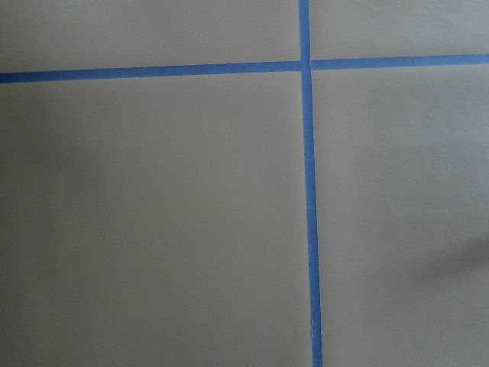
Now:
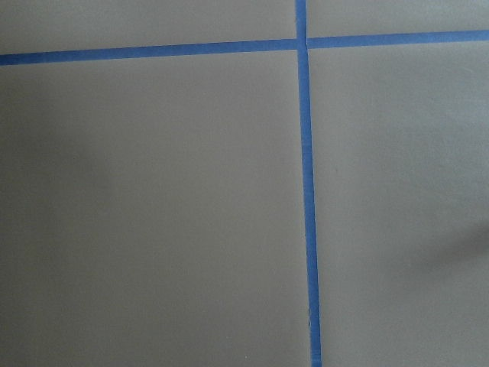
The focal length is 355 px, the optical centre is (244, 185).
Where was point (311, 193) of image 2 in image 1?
[313, 206]
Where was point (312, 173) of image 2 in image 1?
[314, 188]
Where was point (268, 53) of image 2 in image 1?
[273, 74]
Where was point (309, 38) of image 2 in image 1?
[312, 60]
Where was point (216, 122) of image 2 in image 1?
[223, 139]
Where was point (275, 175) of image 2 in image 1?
[279, 189]
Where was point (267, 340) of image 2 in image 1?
[271, 349]
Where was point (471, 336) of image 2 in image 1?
[468, 347]
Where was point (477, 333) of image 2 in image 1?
[473, 344]
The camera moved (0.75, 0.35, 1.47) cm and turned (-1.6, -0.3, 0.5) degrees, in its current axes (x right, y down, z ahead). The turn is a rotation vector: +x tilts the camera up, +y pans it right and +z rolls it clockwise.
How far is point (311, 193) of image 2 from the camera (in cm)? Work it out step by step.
Match in image 1: (313, 206)
Lens distortion: small
With the camera's turn undone = (313, 206) rotated by (1.6, 0.3, -0.5) degrees = (315, 195)
Disparity in x = 315 - 311 = 4 px, too small to triangulate
Depth by eye ≈ 33.3 cm
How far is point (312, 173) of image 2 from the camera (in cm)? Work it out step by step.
Match in image 1: (314, 188)
Lens distortion: small
With the camera's turn undone = (314, 188) rotated by (1.6, 0.3, -0.5) degrees = (316, 177)
Disparity in x = 316 - 312 = 4 px, too small to triangulate
Depth by eye ≈ 33.2 cm
